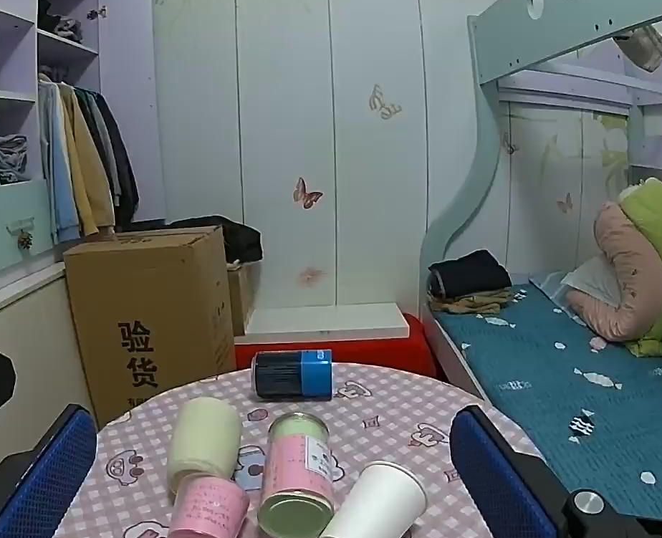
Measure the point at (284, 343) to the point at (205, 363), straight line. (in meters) About 0.43 metres.
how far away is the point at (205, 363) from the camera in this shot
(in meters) Maybe 1.25 metres.
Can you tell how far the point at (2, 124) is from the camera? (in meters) It's about 1.13 metres away.
